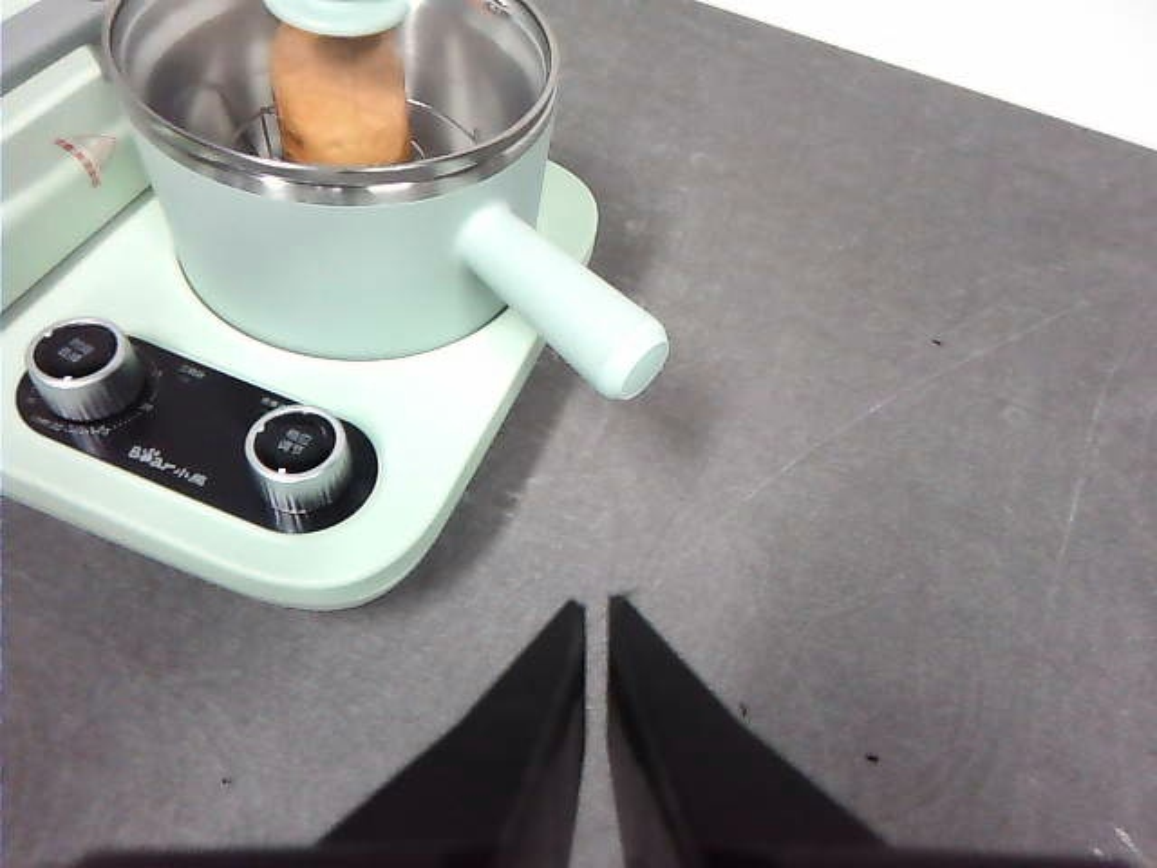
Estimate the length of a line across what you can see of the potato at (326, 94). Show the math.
True span: about 4.6 cm
Endpoints: (275, 94), (404, 94)
Apparent span = 404 - 275 = 129 px
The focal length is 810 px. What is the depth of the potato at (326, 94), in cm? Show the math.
Depth = focal length * true span / apparent span = 810 * 4.6 / 129 = 28.9 cm
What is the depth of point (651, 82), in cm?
57.6
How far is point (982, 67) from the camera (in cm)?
62.6
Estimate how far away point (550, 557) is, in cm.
35.3
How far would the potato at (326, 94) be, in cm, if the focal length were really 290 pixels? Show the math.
Depth = focal length * true span / apparent span = 290 * 4.6 / 129 = 10.3 cm
